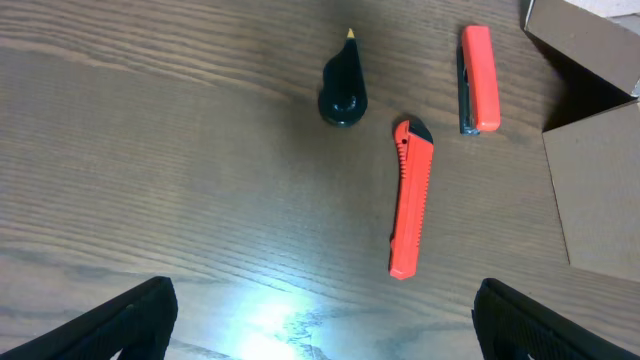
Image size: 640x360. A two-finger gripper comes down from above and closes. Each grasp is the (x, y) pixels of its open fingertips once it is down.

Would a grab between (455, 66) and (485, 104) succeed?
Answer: No

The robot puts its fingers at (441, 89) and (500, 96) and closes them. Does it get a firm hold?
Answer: Yes

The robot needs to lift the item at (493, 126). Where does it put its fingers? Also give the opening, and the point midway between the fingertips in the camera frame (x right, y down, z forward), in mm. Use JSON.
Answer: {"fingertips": [[442, 103], [499, 68]], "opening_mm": 70, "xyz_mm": [146, -93, 318]}

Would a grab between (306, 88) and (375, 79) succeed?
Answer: Yes

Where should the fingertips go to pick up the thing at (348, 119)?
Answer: [[309, 85], [371, 75]]

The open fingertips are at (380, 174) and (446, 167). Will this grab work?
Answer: Yes

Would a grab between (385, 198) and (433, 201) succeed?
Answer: Yes

